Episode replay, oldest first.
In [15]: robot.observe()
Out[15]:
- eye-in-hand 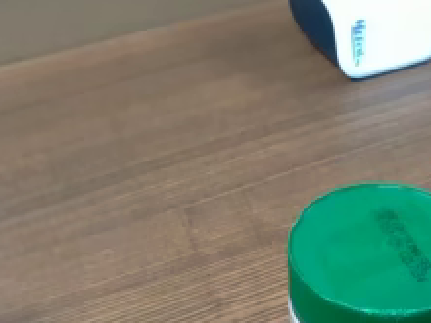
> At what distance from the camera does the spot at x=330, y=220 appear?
around 23.0 centimetres
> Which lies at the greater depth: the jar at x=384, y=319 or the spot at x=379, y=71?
the spot at x=379, y=71
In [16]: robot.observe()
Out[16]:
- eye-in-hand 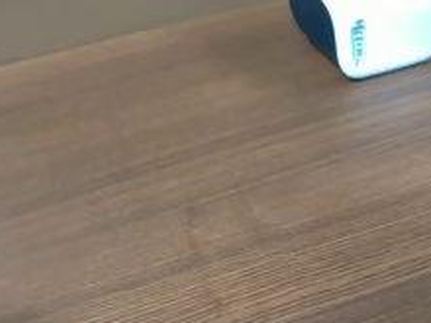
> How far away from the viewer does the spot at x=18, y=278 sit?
around 35.0 centimetres
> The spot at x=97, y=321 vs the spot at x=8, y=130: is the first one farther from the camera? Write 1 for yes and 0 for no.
0
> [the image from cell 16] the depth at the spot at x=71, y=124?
around 48.2 centimetres
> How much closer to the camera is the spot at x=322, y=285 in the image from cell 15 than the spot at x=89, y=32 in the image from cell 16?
39.1 centimetres
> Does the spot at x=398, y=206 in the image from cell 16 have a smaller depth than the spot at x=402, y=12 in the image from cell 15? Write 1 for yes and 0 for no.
1
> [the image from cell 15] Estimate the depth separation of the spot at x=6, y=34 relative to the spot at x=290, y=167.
around 17.7 centimetres
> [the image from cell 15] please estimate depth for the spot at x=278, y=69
around 50.7 centimetres
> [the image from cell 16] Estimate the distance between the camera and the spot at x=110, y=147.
around 44.8 centimetres
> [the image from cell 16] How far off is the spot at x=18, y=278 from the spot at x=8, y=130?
around 17.3 centimetres
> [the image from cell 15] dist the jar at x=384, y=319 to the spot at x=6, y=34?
around 48.0 centimetres
